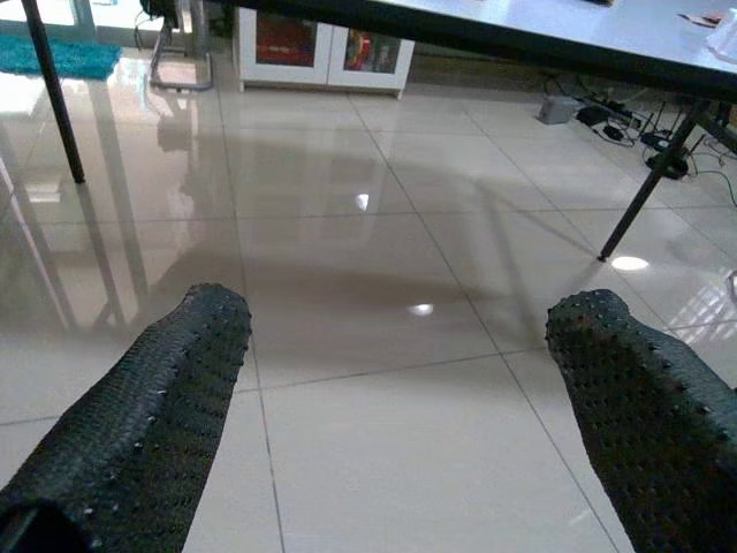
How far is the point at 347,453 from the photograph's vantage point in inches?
32.11

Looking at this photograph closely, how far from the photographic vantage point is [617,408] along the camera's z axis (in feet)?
0.257

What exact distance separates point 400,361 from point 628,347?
2.977ft

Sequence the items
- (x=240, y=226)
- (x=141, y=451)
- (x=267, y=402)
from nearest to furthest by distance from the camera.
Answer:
(x=141, y=451) → (x=267, y=402) → (x=240, y=226)

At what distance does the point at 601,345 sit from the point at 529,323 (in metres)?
1.076

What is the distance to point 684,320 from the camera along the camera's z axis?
1.195 meters

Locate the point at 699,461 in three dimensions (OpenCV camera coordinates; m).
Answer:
(0.044, 0.025, 0.061)

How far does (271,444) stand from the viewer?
808 millimetres

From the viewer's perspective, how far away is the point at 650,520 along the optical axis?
70mm

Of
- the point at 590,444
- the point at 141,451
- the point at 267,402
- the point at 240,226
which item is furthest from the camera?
the point at 240,226

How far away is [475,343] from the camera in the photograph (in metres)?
1.033

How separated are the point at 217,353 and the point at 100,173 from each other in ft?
4.566

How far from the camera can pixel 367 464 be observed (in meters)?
0.806

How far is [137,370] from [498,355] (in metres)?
1.017

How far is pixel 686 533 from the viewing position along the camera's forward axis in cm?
6.4

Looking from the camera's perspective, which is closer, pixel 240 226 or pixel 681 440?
pixel 681 440

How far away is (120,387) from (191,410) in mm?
12

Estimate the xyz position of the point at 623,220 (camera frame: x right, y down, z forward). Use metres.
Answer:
(0.659, -0.135, 1.200)

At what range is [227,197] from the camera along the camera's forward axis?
1.262m

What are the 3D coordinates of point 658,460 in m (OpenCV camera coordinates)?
(0.043, 0.028, 0.069)

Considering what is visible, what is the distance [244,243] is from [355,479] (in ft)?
2.043

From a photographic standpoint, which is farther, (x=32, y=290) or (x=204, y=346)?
(x=32, y=290)
